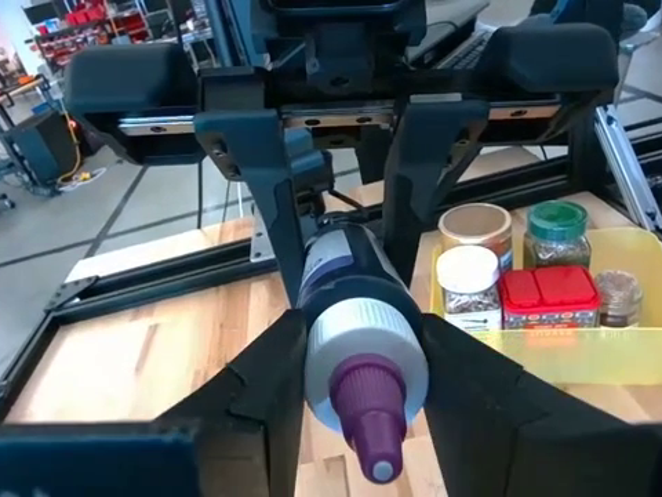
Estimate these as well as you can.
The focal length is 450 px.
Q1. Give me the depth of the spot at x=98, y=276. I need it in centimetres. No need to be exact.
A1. 64cm

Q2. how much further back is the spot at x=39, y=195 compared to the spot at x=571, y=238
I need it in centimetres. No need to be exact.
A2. 345cm

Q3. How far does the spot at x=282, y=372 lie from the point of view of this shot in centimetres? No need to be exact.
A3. 7cm

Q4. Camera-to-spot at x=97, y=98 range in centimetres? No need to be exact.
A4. 14cm

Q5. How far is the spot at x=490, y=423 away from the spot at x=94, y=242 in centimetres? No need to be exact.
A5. 312cm

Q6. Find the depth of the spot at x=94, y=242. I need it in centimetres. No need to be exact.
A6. 279cm

